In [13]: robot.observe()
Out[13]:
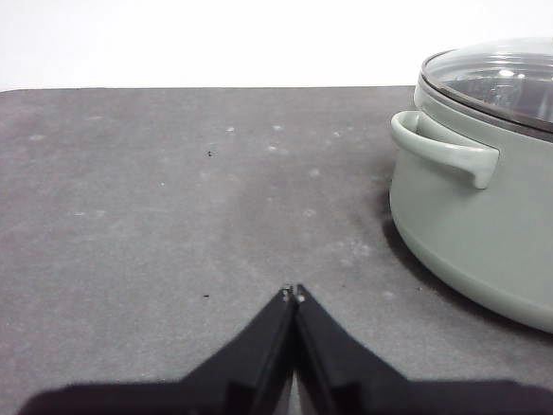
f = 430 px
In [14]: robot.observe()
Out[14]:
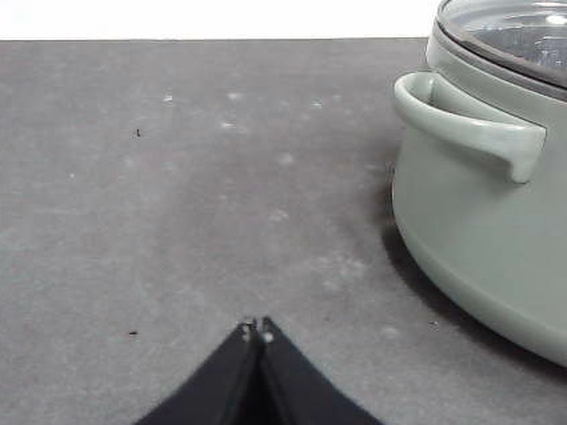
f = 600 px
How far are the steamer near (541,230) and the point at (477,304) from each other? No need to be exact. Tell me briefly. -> Around 54 mm.
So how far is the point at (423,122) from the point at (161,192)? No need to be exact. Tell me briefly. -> It comes to 215 mm.
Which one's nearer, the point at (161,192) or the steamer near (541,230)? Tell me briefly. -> The steamer near (541,230) is nearer.
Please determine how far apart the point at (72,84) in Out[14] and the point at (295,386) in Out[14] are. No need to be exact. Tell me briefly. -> Somewhere around 550 mm.
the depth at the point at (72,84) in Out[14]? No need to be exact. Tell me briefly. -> The camera is 583 mm from the point at (72,84) in Out[14].
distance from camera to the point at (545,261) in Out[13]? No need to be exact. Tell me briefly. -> That's 233 mm.
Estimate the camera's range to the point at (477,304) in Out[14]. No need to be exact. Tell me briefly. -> Approximately 291 mm.
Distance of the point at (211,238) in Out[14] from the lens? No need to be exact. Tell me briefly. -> That's 370 mm.
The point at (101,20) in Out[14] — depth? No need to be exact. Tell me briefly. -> The depth is 714 mm.
